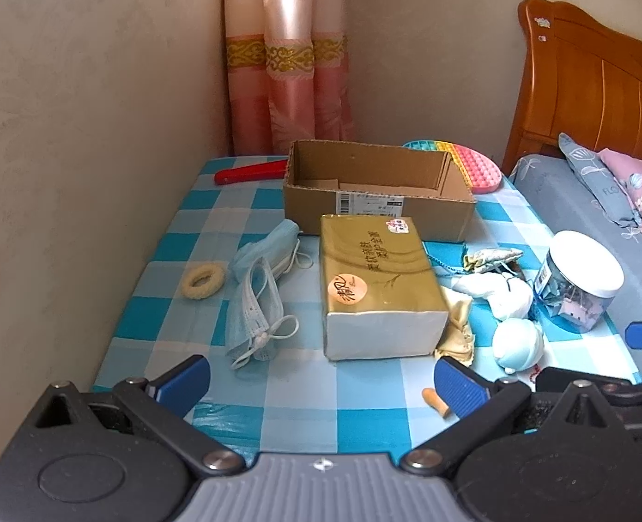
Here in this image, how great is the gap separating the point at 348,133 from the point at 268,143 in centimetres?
50.6

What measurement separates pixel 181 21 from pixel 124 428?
20.45 inches

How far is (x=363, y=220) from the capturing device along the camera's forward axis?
1.095ft

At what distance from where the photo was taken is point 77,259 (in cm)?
24.0

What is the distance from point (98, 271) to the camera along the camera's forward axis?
274 mm

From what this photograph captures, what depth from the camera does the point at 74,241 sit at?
0.774 ft

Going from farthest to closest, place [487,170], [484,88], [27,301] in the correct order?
[484,88] > [487,170] > [27,301]

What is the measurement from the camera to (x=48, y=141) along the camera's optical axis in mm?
187

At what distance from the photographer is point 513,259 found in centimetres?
35.2

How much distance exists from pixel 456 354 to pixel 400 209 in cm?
17.9

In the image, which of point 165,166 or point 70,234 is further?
point 165,166

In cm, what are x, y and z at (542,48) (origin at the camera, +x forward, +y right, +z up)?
(83.6, 76.1, 75.0)

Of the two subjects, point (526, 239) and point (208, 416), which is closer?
point (208, 416)

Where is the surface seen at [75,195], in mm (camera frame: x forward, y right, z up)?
(232, -206, 58)

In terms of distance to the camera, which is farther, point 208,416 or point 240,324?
point 240,324

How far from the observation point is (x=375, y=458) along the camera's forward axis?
0.193 ft

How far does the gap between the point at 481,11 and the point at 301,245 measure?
1.159 meters

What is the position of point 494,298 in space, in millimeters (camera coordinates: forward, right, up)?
(312, 174, -36)

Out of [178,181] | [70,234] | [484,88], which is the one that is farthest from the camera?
[484,88]

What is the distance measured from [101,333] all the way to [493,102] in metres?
1.389

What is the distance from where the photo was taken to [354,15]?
0.937 meters

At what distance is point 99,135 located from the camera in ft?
0.843

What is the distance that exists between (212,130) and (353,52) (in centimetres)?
71.2
